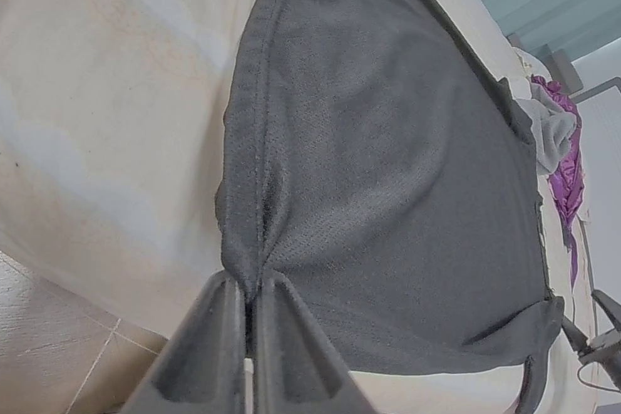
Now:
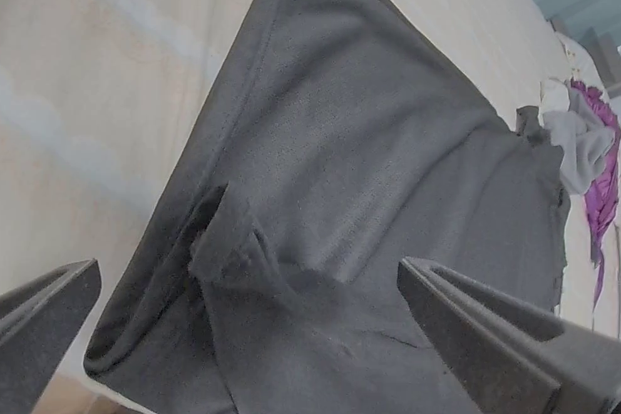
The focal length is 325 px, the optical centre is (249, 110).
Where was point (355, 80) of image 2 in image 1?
[368, 14]
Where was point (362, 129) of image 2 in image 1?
[379, 51]
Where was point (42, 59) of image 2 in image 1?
out of view
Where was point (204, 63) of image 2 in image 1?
out of view
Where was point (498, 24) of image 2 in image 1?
[467, 21]
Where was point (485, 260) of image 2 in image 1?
[487, 199]
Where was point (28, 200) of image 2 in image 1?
[102, 26]
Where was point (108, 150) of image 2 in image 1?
[182, 3]
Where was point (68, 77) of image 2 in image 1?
out of view
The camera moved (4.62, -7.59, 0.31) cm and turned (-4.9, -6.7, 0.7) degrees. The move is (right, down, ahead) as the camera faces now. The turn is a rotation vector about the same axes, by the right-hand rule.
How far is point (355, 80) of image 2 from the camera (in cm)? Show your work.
Same point in image 1: (368, 14)
Lens distortion: too large to triangulate
Depth: about 21.8 cm
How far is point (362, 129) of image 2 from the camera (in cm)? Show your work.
Same point in image 1: (379, 51)
Lens distortion: too large to triangulate
Depth: about 20.6 cm
